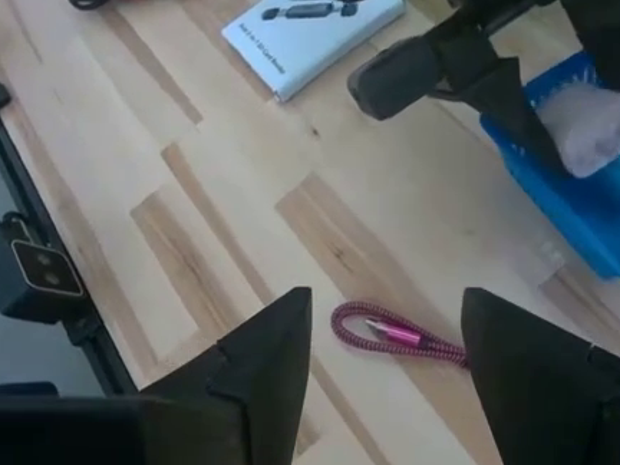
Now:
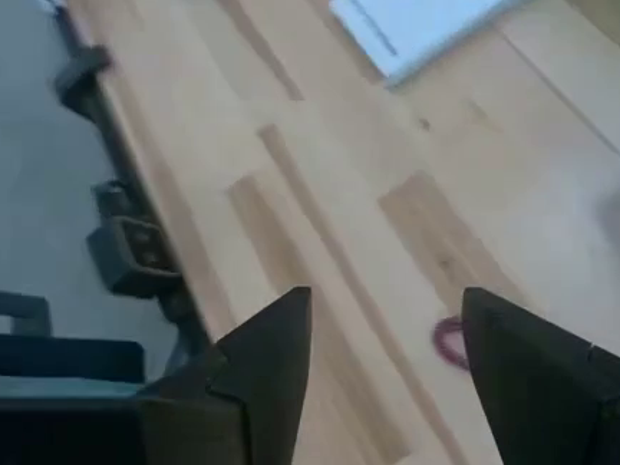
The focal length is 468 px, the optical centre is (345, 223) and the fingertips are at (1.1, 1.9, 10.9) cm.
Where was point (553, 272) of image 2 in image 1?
[435, 251]
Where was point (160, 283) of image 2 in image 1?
[63, 305]
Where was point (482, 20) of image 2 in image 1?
[359, 38]
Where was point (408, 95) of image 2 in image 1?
[297, 108]
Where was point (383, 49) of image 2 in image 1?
[272, 68]
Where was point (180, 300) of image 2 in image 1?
[86, 322]
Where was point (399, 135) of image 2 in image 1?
[292, 144]
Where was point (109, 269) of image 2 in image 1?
[4, 292]
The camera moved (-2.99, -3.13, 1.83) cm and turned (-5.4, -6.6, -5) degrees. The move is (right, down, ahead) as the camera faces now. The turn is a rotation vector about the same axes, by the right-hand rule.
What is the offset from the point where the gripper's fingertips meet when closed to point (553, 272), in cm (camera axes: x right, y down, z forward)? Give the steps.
Match in image 1: (435, 251)
Lens distortion: small
Corrected for the turn = (435, 251) rotated by (5.4, 6.6, 5) degrees = (491, 217)
Parallax in x = 491 - 553 = -62 px
Pixels from centre = 491 - 345 = 146 px
Depth = (focal length * move right - pixels from centre * move ahead) / parallax = (468 * (-2.99) - 146 * 1.83) / (-62) = (-1399.32 - 267.18) / (-62) = -1666.5 / (-62) = 26.9 cm
Right of the camera = (x - centre x) * depth / focal length = (553 - 345) * 26.9 / 468 = 12.0 cm
Down from the camera = (y - centre y) * depth / focal length = (272 - 223) * 26.9 / 468 = 2.8 cm
From the fingertips = (right, down, depth) - fingertips = (12.0, 2.8, 26.9) - (1.1, 1.9, 10.9) = (10.9, 0.9, 16.0) cm
Would the fingertips close on that exact spot? no
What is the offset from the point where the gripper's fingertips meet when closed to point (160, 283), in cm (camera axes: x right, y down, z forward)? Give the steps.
Match in image 1: (63, 305)
Lens distortion: small
Corrected for the turn = (63, 305) rotated by (5.4, 6.6, 5) degrees = (130, 236)
Parallax in y = 236 - 283 = -47 px
Pixels from centre = 236 - 223 = 13 px
Depth = (focal length * move down - pixels from centre * move ahead) / parallax = (468 * (-3.13) - 13 * 1.83) / (-47) = (-1464.84 - 23.79) / (-47) = -1488.63 / (-47) = 31.7 cm
Right of the camera: about -12.7 cm
Down from the camera: about 4.0 cm
From the fingertips = (right, down, depth) - fingertips = (-12.7, 4.0, 31.7) - (1.1, 1.9, 10.9) = (-13.8, 2.1, 20.8) cm
Would the fingertips close on that exact spot? no
